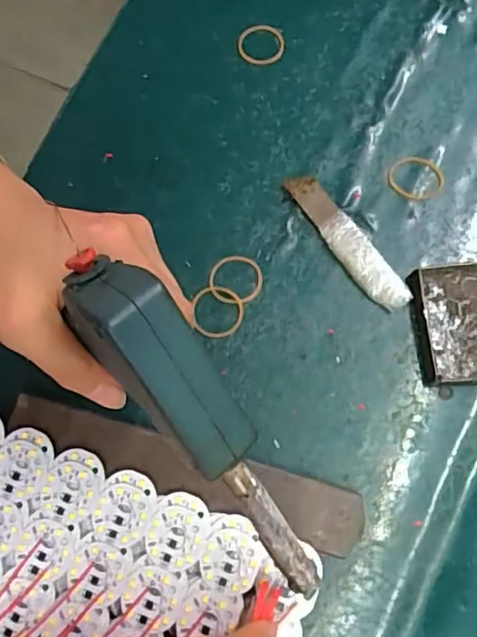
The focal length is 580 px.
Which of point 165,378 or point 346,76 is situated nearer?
point 165,378

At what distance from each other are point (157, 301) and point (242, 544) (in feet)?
0.542

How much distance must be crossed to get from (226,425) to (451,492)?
17.3 centimetres

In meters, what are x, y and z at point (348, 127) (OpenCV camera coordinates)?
(0.073, -0.127, 0.381)

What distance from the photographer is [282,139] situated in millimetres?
381

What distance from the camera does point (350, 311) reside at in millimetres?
356

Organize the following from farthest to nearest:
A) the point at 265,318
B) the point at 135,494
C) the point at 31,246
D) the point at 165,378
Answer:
the point at 265,318
the point at 135,494
the point at 31,246
the point at 165,378

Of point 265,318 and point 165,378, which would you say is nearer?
point 165,378

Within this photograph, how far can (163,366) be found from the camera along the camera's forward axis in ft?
0.678

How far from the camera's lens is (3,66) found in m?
1.151

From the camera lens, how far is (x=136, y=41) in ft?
1.330

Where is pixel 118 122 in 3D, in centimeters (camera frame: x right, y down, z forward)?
(-8.2, -13.3, 38.7)

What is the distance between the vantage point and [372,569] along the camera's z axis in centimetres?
32.6

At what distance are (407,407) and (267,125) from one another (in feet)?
0.660

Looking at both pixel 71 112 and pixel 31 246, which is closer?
pixel 31 246

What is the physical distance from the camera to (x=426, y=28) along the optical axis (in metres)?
0.394

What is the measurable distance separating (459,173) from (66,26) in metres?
0.917

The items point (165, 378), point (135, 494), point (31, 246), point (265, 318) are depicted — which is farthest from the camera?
point (265, 318)

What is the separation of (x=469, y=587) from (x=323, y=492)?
9.2 cm

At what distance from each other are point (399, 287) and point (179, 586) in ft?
0.668

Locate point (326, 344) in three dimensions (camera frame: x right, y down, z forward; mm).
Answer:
(53, 15, 352)

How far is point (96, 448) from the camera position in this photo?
330 mm

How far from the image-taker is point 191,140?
0.381m
